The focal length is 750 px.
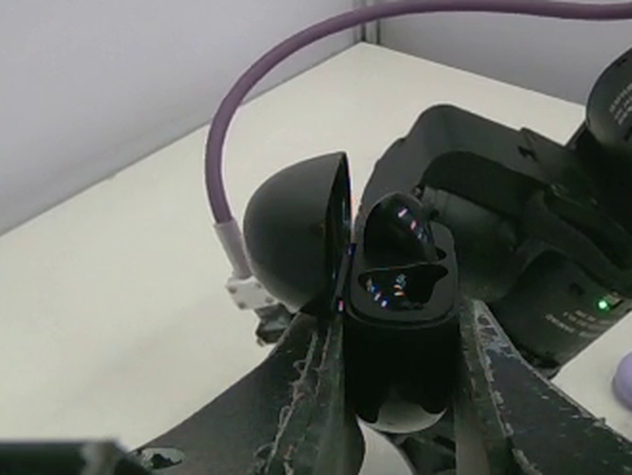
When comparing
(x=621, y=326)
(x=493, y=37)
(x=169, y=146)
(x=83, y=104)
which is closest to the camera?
(x=621, y=326)

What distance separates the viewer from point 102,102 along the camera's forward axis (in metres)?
0.729

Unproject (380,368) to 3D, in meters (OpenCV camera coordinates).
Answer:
(0.011, 0.022, 0.124)

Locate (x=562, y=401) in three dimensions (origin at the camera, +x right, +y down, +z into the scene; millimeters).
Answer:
(31, 20, 91)

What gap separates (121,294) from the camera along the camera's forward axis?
602 millimetres

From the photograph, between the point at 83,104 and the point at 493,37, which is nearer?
the point at 83,104

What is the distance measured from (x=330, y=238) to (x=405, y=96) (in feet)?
2.446

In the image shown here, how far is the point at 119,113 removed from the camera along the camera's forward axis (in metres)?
0.749

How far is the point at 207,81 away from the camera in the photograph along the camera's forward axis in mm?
821

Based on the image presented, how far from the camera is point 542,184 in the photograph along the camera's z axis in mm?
267

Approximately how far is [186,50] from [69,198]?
7.43 inches

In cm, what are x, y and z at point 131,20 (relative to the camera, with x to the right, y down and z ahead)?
(-17.0, -20.3, 71.9)

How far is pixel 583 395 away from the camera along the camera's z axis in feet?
1.609

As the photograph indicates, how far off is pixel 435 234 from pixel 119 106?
2.137 ft

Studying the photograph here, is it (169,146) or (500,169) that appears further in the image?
(169,146)

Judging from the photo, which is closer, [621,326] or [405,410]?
[405,410]

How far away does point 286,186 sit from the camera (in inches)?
5.19

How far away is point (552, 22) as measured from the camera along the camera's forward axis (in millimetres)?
825

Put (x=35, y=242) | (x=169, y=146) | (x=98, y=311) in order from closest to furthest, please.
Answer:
(x=98, y=311) < (x=35, y=242) < (x=169, y=146)

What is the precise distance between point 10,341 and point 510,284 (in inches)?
16.22

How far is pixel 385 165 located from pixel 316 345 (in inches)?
6.93

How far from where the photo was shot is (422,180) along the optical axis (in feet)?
0.846
